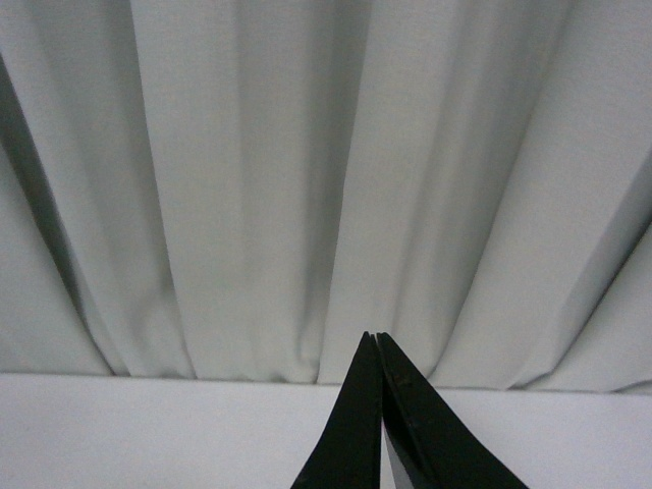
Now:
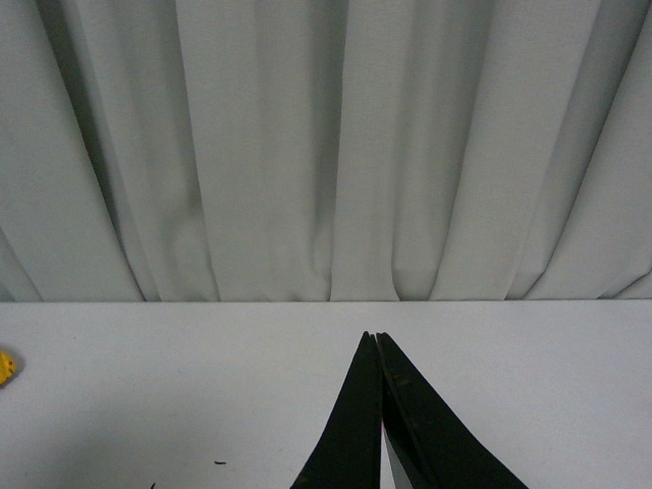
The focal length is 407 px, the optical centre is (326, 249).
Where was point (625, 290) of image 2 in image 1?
[633, 388]
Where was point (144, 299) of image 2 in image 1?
[112, 373]
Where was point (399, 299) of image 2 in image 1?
hidden
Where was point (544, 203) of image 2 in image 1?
[562, 310]
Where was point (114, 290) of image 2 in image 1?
[77, 362]
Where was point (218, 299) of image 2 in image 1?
[194, 377]
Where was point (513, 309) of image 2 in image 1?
[516, 401]
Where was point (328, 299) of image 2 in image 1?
[315, 381]
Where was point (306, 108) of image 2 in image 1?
[298, 209]
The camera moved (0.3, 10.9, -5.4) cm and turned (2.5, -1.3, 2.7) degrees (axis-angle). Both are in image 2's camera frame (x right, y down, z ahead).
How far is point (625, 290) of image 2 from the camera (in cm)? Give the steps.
In image 1: (633, 388)
Lens distortion: small
Without the rotation = (633, 388) rotated by (-2.5, 1.3, -2.7) degrees = (660, 395)
Parallax in y = 395 - 290 = 105 px
Pixels from centre = 395 - 249 = 146 px
Depth = (focal length × move down - pixels from centre × move ahead) / parallax = (407 × 10.9 - 146 × (-5.4)) / 105 = (4436.3 - (-788.4)) / 105 = 5224.7 / 105 = 49.8 cm
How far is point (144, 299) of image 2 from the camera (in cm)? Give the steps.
In image 1: (112, 373)
Lens distortion: small
Without the rotation = (112, 373) rotated by (-2.5, 1.3, -2.7) degrees = (127, 401)
Parallax in y = 401 - 299 = 102 px
Pixels from centre = 401 - 249 = 152 px
Depth = (focal length × move down - pixels from centre × move ahead) / parallax = (407 × 10.9 - 152 × (-5.4)) / 102 = (4436.3 - (-820.8)) / 102 = 5257.1 / 102 = 51.5 cm
